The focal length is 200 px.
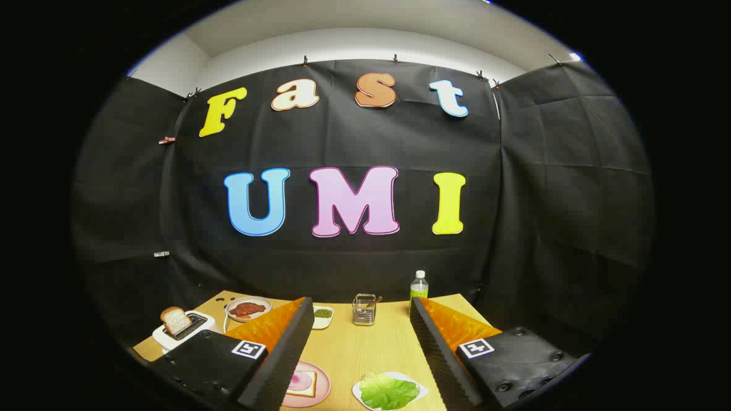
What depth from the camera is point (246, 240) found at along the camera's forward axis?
785mm

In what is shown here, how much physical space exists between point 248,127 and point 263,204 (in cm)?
44.7

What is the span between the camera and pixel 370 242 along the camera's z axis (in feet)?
2.646

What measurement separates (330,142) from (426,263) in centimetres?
71.7

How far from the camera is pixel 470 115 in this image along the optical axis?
0.830 m

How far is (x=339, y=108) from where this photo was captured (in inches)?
31.55

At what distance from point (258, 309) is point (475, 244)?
1001 mm

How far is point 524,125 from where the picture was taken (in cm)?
69.8

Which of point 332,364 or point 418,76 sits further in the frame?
point 418,76

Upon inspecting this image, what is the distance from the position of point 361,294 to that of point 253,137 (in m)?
0.894

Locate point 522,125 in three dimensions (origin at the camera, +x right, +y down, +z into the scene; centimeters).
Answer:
(78.3, -48.3, 71.1)

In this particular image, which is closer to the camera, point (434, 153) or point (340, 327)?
point (340, 327)

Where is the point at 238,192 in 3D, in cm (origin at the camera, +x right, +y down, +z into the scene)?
(-57.0, -7.5, 78.2)

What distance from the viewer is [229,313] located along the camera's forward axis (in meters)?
0.528

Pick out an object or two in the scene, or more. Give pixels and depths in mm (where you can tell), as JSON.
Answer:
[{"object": "white tray", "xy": [421, 393]}, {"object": "tabletop", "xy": [366, 352], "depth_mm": 418}, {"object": "pink plate", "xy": [320, 372]}]

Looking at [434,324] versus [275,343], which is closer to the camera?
[275,343]

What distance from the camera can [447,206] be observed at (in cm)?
82.4

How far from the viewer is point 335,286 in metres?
0.799
